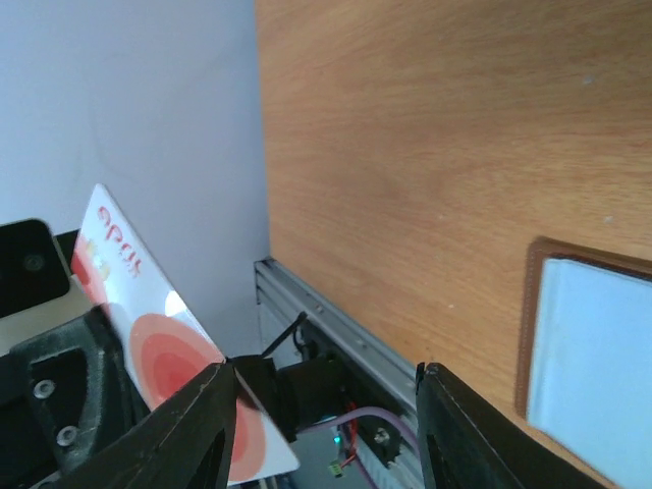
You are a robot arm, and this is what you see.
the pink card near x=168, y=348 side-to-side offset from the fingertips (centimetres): left: 4.2
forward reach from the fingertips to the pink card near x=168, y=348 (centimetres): 1.1
